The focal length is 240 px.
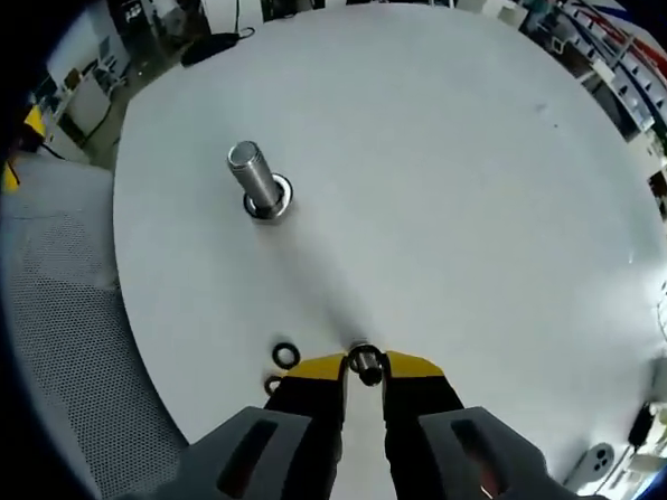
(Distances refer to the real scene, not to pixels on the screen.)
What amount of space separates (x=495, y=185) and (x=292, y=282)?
0.634 ft

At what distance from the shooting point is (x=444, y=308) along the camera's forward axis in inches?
5.87

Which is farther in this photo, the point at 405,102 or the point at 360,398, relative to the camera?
the point at 405,102

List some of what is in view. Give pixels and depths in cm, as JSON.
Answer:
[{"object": "white counter", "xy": [449, 182], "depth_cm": 17.5}, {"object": "washer", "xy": [365, 361], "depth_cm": 11.7}, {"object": "threaded stud", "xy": [252, 178], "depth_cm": 12.1}]

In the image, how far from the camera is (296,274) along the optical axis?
6.28 inches

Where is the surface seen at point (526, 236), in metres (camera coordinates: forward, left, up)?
(0.160, -0.171, 0.012)

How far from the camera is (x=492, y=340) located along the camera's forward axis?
0.459 feet

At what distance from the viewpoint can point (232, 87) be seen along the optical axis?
0.222 meters

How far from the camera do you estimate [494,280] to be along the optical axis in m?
0.152

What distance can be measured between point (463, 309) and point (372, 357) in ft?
0.262

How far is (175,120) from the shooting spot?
0.704 ft

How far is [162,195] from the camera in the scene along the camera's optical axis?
0.184m

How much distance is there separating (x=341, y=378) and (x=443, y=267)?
112 mm

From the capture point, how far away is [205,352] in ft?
0.479

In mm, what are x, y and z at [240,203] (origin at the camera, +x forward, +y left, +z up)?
(176, 75, 37)

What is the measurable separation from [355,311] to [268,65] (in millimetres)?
311

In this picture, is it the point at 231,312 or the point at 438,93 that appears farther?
the point at 438,93
